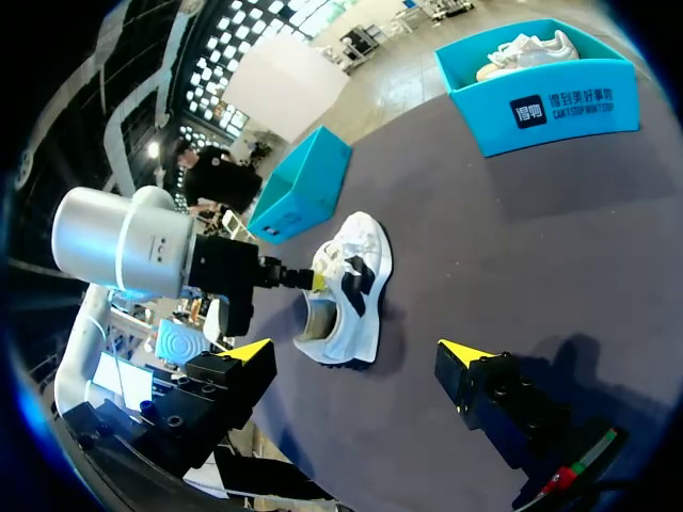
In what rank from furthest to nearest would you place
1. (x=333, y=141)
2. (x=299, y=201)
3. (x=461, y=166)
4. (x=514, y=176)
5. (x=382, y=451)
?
1. (x=333, y=141)
2. (x=299, y=201)
3. (x=461, y=166)
4. (x=514, y=176)
5. (x=382, y=451)

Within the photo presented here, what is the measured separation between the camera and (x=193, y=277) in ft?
0.631

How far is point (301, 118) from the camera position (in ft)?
16.581

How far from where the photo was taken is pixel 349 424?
1.021 feet

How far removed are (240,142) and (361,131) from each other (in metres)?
5.193

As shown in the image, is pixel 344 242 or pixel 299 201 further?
pixel 299 201

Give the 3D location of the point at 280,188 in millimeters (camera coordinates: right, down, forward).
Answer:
(-332, -320, 898)

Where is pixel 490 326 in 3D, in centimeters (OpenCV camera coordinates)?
(16.5, 8.0, 23.3)

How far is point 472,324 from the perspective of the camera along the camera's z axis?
0.827 ft

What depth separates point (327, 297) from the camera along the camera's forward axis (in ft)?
1.066

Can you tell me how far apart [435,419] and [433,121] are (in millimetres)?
613

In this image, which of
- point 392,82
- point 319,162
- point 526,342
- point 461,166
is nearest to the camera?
point 526,342

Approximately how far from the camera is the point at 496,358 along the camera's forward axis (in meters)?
0.071

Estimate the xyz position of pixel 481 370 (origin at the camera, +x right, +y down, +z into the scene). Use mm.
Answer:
(46, 40, 66)

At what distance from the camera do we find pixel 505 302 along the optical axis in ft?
0.755

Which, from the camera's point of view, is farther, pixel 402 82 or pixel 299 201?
pixel 402 82

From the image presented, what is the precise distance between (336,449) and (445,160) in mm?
587

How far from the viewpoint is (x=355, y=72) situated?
16.784ft

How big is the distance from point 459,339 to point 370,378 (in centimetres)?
15.6

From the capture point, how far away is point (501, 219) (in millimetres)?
271

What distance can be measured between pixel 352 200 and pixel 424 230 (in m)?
0.262

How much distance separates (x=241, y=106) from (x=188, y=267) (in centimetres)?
674.4
